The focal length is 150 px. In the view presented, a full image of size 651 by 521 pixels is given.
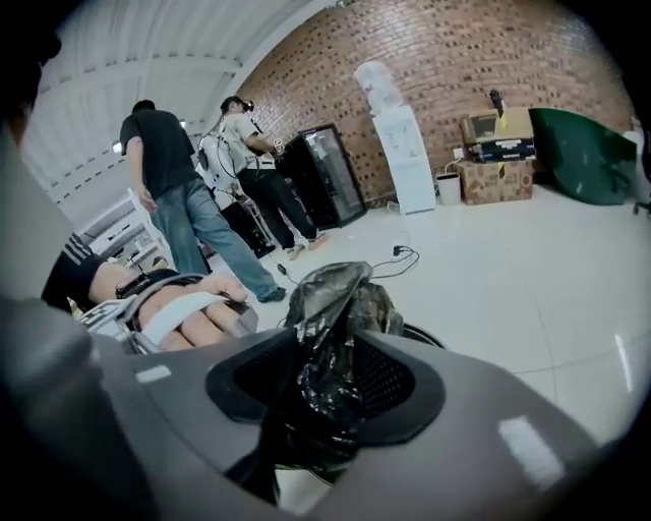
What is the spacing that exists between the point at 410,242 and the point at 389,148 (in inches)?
29.59

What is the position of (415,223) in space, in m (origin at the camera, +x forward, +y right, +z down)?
(1.057, 0.683, -0.248)

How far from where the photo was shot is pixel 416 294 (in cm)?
57.5

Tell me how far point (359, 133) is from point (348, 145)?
172mm

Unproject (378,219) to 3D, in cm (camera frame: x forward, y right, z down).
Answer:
(140.8, 51.2, -35.2)

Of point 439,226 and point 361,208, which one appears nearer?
point 439,226

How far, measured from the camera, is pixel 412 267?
2.338ft

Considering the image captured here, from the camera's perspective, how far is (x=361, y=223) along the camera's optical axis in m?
1.513

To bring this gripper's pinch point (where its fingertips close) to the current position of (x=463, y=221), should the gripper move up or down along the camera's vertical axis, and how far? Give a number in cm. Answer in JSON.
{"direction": "up", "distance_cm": 28.3}

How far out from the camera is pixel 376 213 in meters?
1.575

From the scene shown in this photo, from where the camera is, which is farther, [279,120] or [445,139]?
[279,120]

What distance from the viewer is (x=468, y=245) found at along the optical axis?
629 millimetres

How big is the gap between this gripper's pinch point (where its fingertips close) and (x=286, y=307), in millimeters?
825

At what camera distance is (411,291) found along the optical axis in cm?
60.0

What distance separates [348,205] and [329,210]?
22.2cm

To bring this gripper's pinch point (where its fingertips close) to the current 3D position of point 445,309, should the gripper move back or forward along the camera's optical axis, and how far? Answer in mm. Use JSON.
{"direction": "forward", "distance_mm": 352}

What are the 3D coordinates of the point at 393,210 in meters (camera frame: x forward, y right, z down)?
(1.438, 0.680, -0.461)

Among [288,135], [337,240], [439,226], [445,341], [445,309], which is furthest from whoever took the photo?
[288,135]

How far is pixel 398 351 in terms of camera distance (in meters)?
0.061

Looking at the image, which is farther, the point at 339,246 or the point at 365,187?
the point at 365,187

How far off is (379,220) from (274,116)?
1.904 meters

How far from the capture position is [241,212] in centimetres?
187.5

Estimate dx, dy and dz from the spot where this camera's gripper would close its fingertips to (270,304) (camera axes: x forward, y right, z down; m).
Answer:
(0.850, -0.358, 0.269)

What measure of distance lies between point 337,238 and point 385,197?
2.551 ft

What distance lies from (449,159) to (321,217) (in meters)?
1.460

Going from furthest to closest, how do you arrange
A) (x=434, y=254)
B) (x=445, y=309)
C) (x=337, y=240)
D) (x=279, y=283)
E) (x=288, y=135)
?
(x=288, y=135), (x=337, y=240), (x=279, y=283), (x=434, y=254), (x=445, y=309)

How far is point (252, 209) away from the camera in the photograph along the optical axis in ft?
6.988
